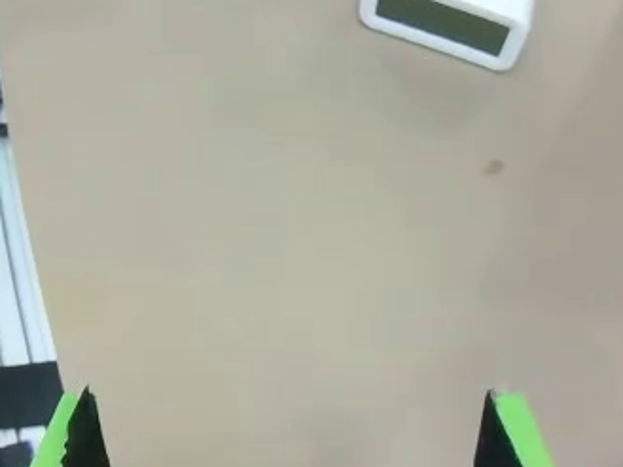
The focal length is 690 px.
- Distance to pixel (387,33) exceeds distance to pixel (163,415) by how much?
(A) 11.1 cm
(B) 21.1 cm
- (A)
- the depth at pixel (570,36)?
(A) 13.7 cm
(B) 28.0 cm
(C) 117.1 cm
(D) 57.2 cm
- (D)
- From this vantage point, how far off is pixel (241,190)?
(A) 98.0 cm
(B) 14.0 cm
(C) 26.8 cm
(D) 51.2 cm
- (D)
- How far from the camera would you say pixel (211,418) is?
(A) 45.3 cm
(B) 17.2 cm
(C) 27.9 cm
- (A)
